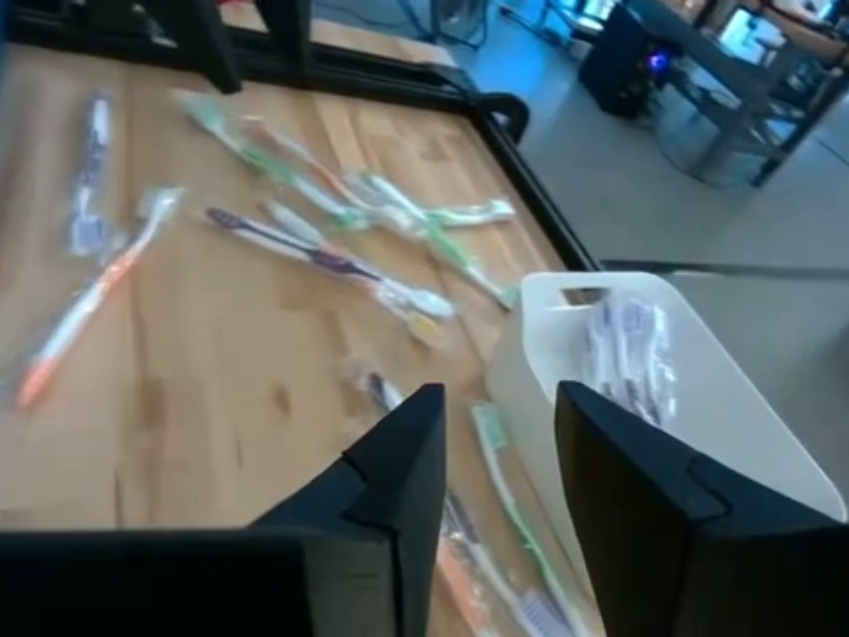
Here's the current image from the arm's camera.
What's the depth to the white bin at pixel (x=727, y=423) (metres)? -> 0.371m
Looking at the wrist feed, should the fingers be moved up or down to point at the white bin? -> Down
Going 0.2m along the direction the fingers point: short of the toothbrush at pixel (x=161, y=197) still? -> Yes
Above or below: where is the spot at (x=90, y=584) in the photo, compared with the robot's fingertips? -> Below
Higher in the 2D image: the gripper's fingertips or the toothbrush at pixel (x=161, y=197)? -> The toothbrush at pixel (x=161, y=197)
